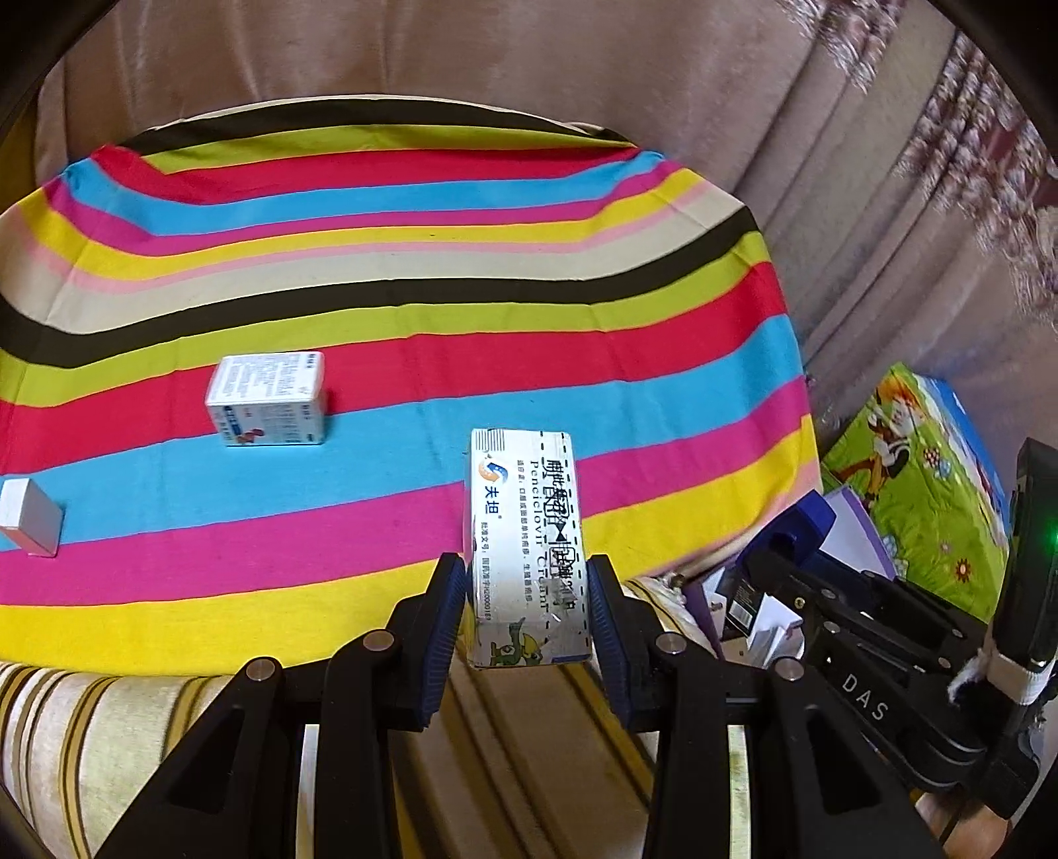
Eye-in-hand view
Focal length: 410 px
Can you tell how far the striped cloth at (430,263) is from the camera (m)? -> 0.364 m.
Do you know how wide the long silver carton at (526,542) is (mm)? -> 32 mm.
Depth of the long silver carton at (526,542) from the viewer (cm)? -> 11.3 cm.
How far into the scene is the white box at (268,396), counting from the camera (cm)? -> 18.5 cm.
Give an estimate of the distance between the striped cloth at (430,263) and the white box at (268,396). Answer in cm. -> 24.3 cm.
